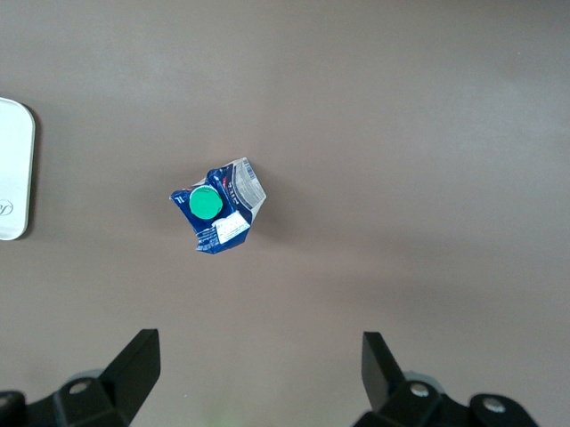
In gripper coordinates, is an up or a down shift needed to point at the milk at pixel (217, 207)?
Move up.
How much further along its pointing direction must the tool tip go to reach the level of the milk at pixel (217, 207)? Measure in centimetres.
18.2 cm along the approach axis.
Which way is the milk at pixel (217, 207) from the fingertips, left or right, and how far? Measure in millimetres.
Probably 56 mm left.
